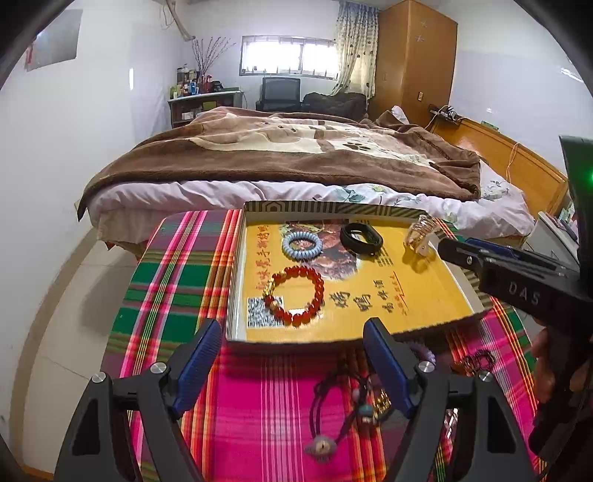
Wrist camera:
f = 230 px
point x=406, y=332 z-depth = 19.2 centimetres
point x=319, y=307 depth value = 24.3 centimetres
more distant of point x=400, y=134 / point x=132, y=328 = Point x=400, y=134
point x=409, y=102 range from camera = 150.6 centimetres
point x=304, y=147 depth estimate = 84.1 centimetres
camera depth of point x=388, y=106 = 175.1 centimetres
